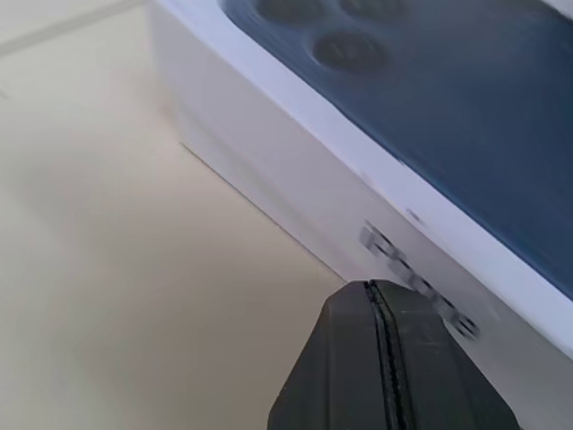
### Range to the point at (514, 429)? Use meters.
It's roughly 0.060 m from the lens.

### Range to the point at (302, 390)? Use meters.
It's roughly 0.065 m from the lens.

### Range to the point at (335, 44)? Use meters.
It's roughly 0.112 m from the lens.

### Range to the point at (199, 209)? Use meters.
It's roughly 0.129 m from the lens.

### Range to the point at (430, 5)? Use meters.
It's roughly 0.126 m from the lens.

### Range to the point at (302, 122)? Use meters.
It's roughly 0.097 m from the lens.

